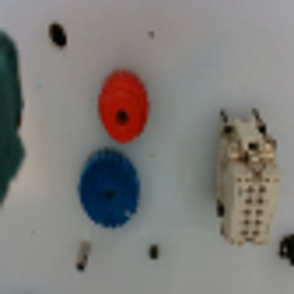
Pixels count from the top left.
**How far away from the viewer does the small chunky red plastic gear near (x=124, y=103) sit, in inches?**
About 11.1in

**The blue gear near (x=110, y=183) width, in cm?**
About 7.1cm

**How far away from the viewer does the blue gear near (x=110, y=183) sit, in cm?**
About 32.3cm

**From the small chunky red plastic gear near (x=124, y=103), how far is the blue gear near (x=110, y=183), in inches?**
About 4.1in

